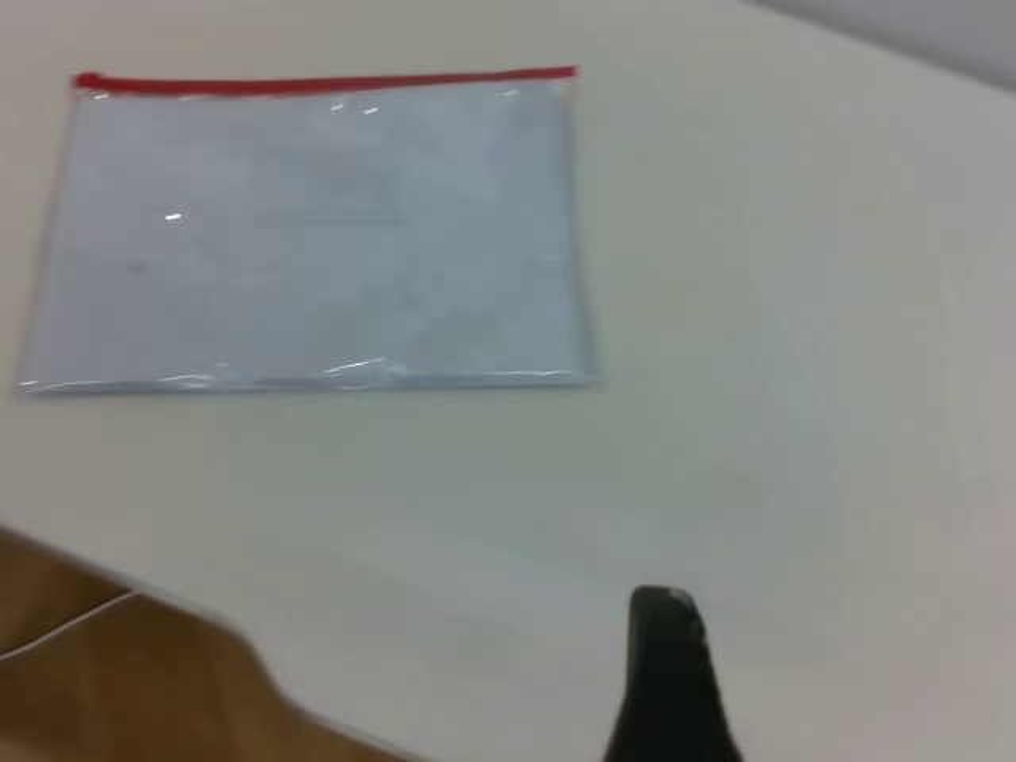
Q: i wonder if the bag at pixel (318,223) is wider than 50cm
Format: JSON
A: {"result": false}
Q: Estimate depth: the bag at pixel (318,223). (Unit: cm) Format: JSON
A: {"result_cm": 59.7}
